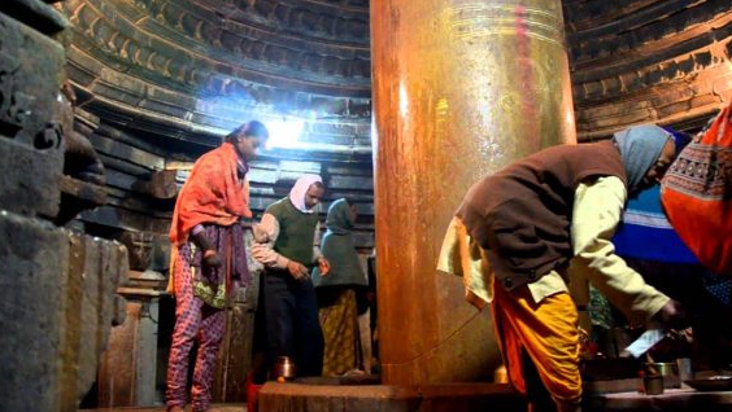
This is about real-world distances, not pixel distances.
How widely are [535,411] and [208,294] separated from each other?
202 cm

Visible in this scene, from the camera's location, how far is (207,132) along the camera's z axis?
21.5 feet

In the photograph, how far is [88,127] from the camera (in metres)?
5.64

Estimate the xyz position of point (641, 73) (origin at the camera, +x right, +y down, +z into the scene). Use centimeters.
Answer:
(308, -149, 701)

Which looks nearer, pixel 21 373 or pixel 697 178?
pixel 21 373

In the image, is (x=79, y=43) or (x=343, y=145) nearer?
(x=79, y=43)

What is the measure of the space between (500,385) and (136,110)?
4.58m

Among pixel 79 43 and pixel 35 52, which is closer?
pixel 35 52

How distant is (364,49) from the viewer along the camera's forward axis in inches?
315

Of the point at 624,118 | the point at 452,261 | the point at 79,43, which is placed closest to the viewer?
the point at 452,261

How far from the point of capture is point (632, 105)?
697 centimetres

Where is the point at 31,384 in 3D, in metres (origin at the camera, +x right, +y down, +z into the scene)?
(-0.73, 0.39, 1.43)

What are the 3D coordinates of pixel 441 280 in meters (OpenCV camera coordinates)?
(0.40, 0.39, 3.33)

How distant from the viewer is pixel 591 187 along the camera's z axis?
7.17 ft

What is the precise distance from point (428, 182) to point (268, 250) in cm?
190

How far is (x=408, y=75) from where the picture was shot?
374cm

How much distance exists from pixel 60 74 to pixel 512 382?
74.2 inches

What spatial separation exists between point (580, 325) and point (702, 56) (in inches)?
181

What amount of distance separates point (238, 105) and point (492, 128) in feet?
13.9

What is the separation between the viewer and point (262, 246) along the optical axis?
4.99m

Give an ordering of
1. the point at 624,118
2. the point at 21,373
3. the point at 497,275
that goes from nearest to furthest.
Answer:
the point at 21,373
the point at 497,275
the point at 624,118

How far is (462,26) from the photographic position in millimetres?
3642

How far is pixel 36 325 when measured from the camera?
145 cm
